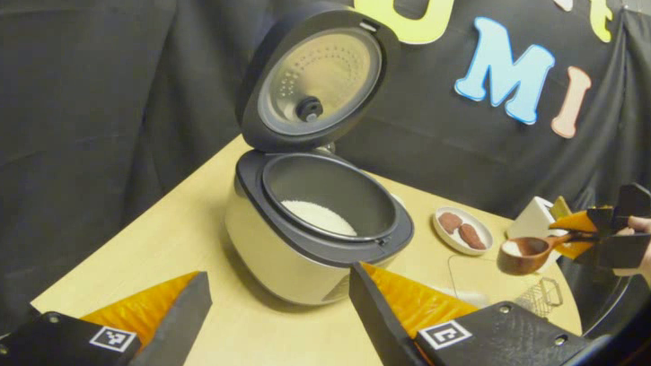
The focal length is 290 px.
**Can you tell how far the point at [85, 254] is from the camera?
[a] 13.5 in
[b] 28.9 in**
[b]

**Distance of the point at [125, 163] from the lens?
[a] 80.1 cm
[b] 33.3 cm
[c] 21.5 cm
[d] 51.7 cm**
[a]

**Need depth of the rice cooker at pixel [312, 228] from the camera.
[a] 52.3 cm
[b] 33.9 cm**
[b]

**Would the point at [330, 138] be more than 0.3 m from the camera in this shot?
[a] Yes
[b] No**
[a]

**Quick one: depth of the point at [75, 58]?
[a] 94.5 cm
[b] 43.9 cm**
[b]

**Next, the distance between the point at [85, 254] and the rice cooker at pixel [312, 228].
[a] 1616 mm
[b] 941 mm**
[b]

